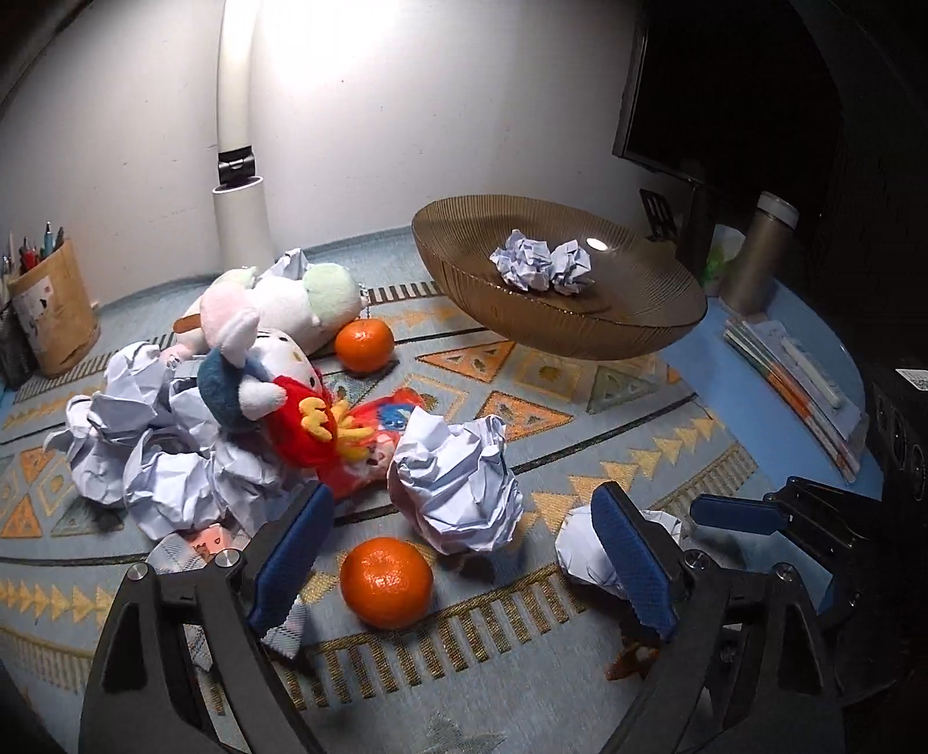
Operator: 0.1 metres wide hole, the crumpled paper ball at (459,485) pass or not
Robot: yes
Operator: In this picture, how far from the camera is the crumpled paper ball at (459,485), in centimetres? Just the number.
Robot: 14
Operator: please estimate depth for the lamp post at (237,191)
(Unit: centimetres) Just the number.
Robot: 21
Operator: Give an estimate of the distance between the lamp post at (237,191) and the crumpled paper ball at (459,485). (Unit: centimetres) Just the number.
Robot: 27
